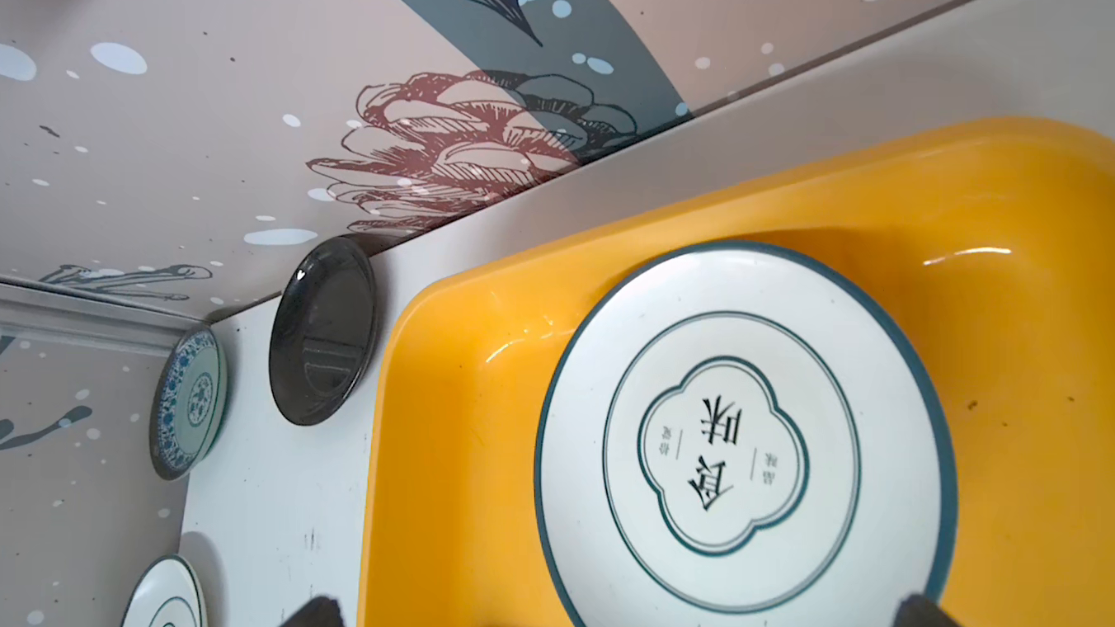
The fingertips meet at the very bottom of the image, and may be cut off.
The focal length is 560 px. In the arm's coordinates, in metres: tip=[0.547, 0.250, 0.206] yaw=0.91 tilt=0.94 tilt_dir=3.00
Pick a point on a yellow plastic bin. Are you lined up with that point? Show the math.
Yellow plastic bin: pixel (1098, 420)
Going straight down, the gripper lands at: (834, 552)
Error right in the image ≈ 0.091 m
Error up in the image ≈ 0.044 m
Image right, in the arm's axes = (cos(yaw), sin(yaw)) = (cos(0.91), sin(0.91)) = (0.614, 0.790)
Image up, in the arm's axes = (-sin(yaw), cos(yaw)) = (-0.790, 0.614)
Move = error right × image right + error up × image up = 0.091 × (0.614, 0.790) + 0.044 × (-0.790, 0.614) = (0.021, 0.099) m
New position = tip + move = (0.547, 0.250) + (0.021, 0.099) = (0.568, 0.349) m
Length of the move = √(0.021² + 0.099²) = 0.101 m
Lined up (within 0.02 m)? 0.101 ≥ 0.02, so no
